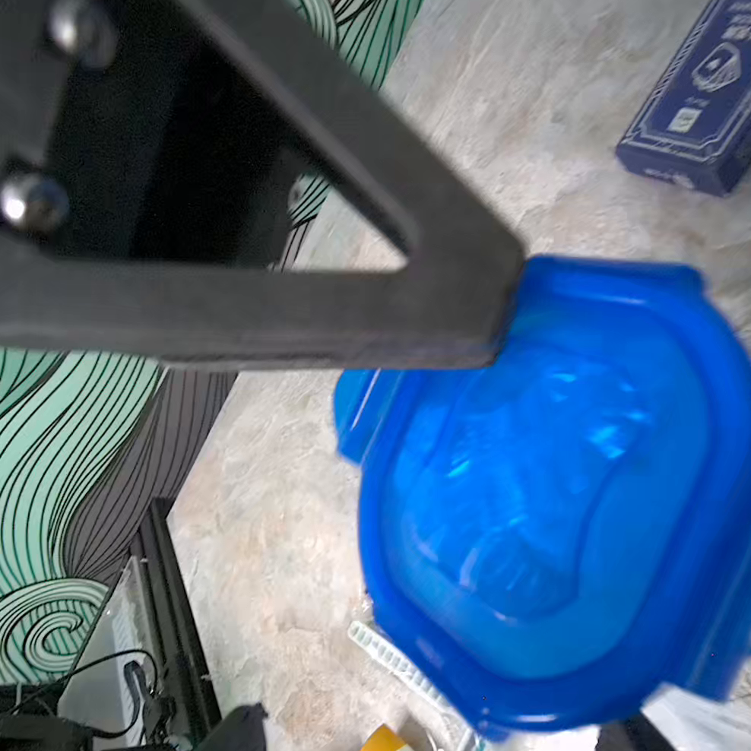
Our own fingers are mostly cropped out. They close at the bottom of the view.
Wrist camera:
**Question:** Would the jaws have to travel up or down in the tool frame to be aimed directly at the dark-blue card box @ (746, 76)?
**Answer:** Up.

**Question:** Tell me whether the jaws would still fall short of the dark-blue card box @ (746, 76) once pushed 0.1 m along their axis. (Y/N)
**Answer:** Y

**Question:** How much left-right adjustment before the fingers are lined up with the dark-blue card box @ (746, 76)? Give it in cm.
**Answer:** 14.2 cm to the right.

